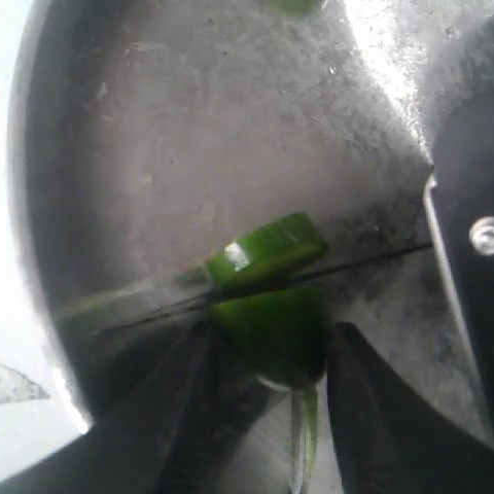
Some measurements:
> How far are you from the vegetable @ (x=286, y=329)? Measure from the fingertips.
The vegetable @ (x=286, y=329) is 1.1 centimeters away.
